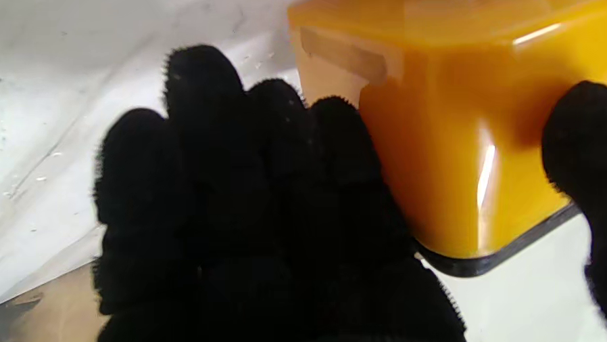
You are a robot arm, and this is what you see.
| pixel (350, 281) observed depth | 3.4in |
| pixel (176, 120) observed depth | 4.0in |
| pixel (7, 212) observed depth | 9.9in |
| pixel (222, 158) observed depth | 3.8in |
| pixel (92, 249) observed depth | 18.2in |
| pixel (393, 231) observed depth | 3.7in |
| depth reading for pixel (208, 61) | 4.2in |
| direct distance pixel (393, 231)–pixel (7, 212) | 10.3in |
